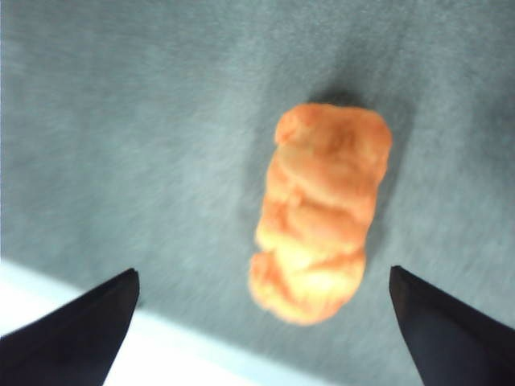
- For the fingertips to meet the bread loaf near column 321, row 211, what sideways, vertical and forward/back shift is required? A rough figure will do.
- Right: 3 cm, up: 0 cm, forward: 5 cm.
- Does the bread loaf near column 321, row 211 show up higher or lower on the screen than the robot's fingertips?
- Higher.
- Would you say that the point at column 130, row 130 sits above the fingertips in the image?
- Yes.
